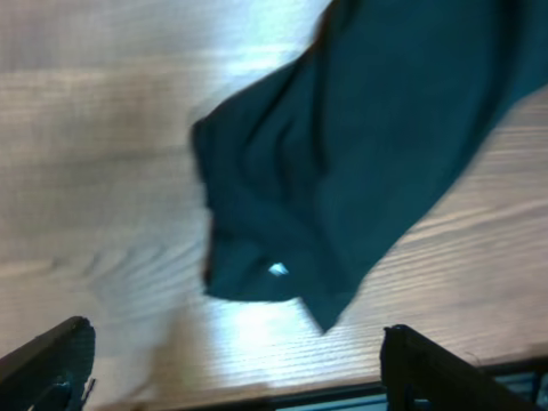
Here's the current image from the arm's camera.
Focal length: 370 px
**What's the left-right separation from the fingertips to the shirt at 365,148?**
Close to 0.107 metres to the right.

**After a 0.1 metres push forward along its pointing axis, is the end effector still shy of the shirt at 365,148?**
yep

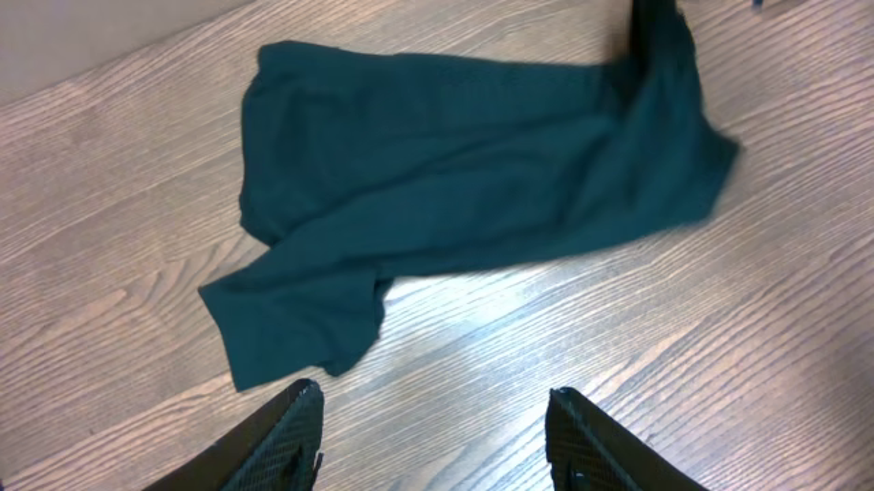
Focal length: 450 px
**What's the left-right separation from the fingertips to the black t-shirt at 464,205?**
Close to 0.026 metres to the right.

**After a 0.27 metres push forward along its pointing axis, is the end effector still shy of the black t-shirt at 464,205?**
yep

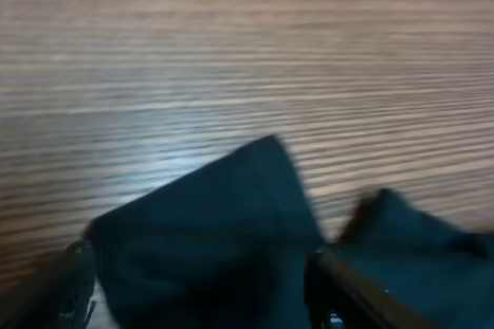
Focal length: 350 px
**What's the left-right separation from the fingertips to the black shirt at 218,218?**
Close to 0.007 metres to the right.

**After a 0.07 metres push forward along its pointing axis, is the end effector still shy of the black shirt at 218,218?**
nope

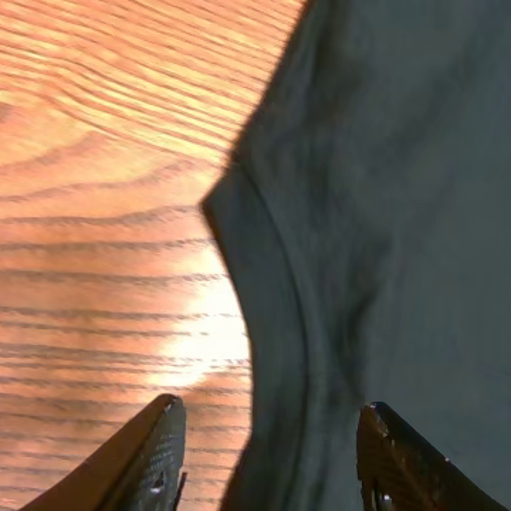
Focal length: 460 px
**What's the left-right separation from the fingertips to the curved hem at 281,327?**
Close to 0.003 metres to the right.

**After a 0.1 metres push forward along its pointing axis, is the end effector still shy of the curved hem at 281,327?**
nope

